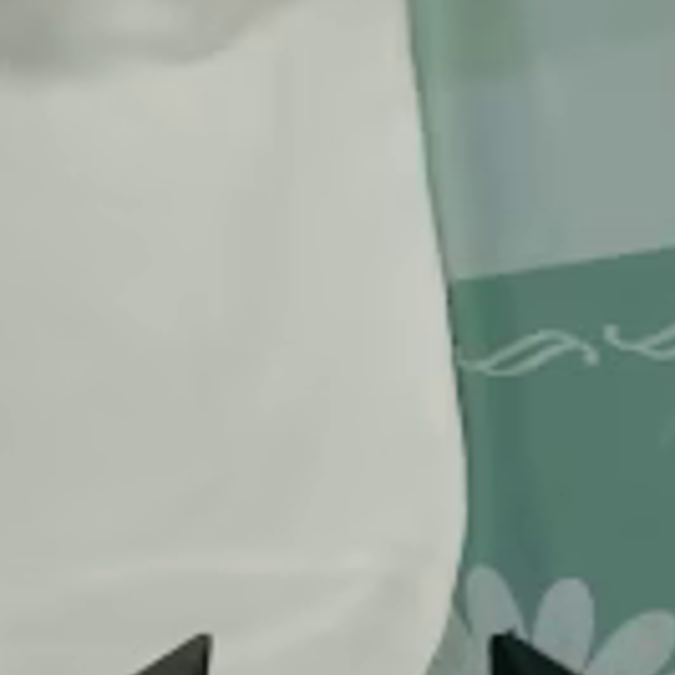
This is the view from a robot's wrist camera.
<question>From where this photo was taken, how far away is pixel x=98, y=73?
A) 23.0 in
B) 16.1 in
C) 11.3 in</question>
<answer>C</answer>
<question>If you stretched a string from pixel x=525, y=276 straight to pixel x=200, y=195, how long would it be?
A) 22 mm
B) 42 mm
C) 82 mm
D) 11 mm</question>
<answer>C</answer>
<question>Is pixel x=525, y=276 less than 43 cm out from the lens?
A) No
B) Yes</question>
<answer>B</answer>
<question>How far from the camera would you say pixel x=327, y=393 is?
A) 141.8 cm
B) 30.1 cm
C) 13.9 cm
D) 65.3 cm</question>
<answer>B</answer>
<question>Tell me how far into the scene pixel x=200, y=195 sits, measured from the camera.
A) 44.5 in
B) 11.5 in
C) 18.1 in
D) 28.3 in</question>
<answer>B</answer>
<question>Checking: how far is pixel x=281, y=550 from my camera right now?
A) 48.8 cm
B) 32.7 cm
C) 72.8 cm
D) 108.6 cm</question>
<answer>B</answer>
